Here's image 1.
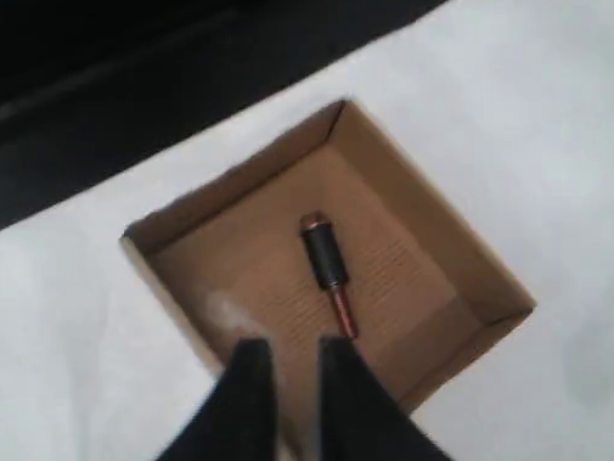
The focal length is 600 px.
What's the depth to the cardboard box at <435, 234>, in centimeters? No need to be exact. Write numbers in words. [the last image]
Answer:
Thirty-eight centimetres
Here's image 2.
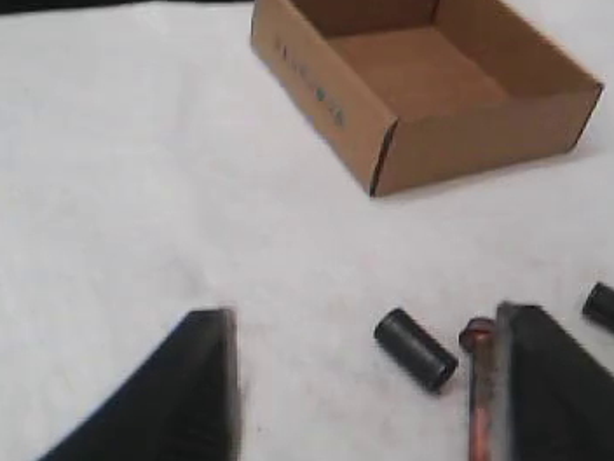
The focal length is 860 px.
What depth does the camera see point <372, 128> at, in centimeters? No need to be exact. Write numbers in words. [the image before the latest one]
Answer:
Thirty-six centimetres
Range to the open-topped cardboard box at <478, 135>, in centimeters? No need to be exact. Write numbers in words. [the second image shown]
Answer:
Forty-five centimetres
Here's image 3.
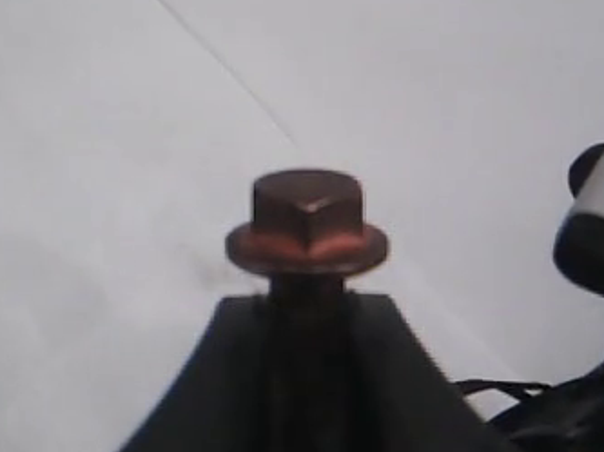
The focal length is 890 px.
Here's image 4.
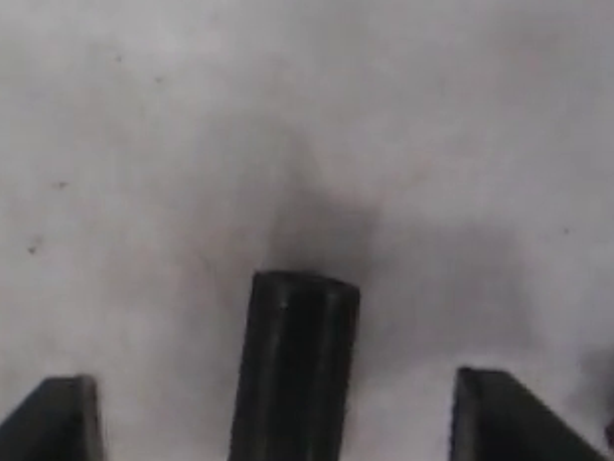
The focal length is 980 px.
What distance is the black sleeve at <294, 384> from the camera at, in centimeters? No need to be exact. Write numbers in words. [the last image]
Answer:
Sixteen centimetres
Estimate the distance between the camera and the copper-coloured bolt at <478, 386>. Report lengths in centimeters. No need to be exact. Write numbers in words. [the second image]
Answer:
Thirty-six centimetres
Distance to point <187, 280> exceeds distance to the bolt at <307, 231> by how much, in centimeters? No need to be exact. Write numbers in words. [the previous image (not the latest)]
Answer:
Forty-five centimetres
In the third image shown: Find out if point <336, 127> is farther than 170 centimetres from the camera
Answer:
No
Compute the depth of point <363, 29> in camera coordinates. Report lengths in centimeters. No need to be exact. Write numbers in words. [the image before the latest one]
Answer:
Sixty-seven centimetres
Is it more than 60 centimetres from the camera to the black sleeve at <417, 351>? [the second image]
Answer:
No
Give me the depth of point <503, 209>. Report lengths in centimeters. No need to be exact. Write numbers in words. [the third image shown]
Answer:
Sixty-eight centimetres
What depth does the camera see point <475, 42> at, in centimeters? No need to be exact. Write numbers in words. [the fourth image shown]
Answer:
Eighteen centimetres
